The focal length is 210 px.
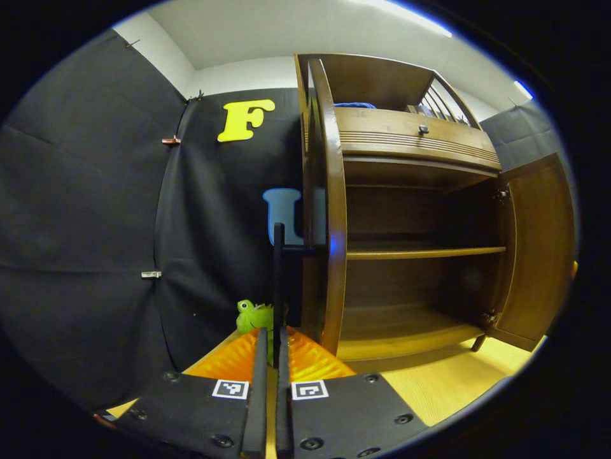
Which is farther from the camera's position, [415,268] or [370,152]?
[415,268]

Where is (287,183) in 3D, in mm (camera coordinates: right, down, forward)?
(-73, -228, 874)

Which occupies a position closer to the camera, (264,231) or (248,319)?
(248,319)

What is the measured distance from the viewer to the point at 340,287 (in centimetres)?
11.2

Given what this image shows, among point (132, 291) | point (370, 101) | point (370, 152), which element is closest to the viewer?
point (370, 152)

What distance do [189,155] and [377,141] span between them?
0.857 m

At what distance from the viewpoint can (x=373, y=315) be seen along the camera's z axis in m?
0.688

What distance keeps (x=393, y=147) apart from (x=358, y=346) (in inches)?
21.96

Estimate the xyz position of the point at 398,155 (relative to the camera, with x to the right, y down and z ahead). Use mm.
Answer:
(214, -185, 397)

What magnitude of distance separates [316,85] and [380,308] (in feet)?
2.826

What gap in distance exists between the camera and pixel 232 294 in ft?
2.747

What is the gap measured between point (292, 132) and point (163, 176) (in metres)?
0.665

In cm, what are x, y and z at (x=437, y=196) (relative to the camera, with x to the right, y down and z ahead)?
(58.7, -16.4, 74.8)

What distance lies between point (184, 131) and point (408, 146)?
1.039 m

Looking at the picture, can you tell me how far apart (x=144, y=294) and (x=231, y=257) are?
0.441 meters

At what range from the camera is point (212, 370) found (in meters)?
0.064

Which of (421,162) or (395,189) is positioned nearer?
(421,162)

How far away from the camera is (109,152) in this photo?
0.403 m

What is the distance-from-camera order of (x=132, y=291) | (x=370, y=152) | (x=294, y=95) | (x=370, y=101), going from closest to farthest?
1. (x=370, y=152)
2. (x=132, y=291)
3. (x=370, y=101)
4. (x=294, y=95)

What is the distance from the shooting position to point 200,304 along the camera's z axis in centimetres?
80.1

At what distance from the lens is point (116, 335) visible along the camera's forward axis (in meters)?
0.397

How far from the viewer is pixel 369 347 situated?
0.438 meters

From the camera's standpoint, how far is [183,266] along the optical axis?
2.569 ft
